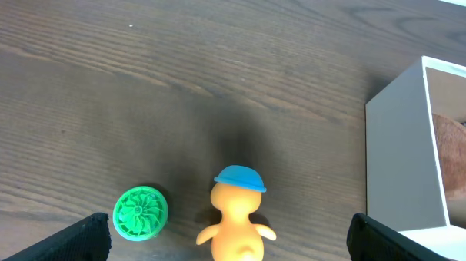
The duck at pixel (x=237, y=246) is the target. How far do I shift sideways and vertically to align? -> 1.2 centimetres to the right, 10.8 centimetres down
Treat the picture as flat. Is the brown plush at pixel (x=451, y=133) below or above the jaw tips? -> above
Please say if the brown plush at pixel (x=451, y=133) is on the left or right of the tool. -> right
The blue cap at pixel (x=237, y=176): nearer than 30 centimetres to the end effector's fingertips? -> yes
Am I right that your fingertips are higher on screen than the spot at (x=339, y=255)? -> yes
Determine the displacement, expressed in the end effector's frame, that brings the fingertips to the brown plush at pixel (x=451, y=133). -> 22.8 centimetres to the right, 3.2 centimetres down, 15.6 centimetres forward
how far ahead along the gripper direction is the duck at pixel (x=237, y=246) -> 8.3 centimetres
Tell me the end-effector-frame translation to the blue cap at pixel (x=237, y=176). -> 1.3 centimetres to the right, 7.0 centimetres down, 13.5 centimetres forward
